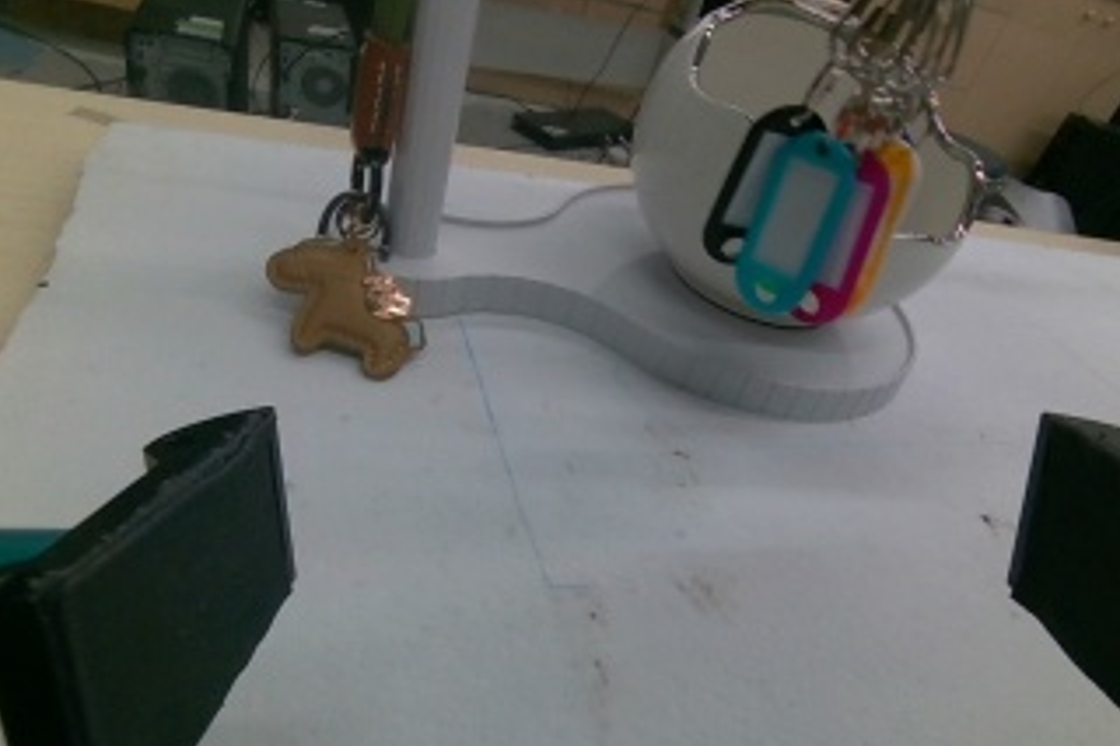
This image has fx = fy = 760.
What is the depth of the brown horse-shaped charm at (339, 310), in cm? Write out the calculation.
Real size ≈ 3.7 cm
Edge pixels: (293, 327), (399, 290)
Apparent size = √((399 - 293)² + (327 - 290)²) = 112 px
Depth = focal length × real size / apparent size = 760 × 3.7 / 112 = 25.1 cm
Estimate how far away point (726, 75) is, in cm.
31.1
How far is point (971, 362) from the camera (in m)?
0.36
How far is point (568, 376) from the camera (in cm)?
26.8
